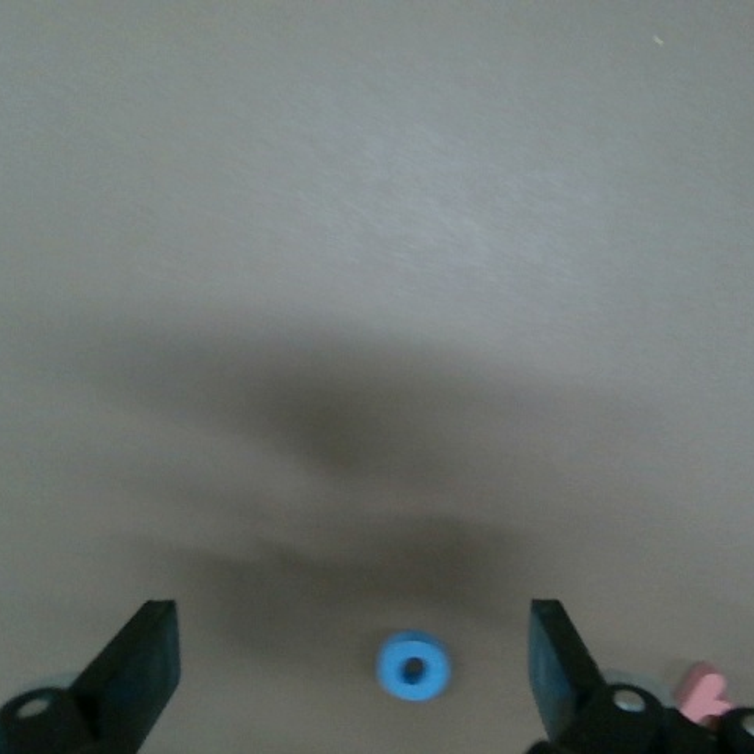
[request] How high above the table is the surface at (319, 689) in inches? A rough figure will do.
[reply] approximately 0 inches
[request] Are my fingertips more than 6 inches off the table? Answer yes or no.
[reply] no
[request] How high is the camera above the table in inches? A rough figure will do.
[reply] approximately 8 inches
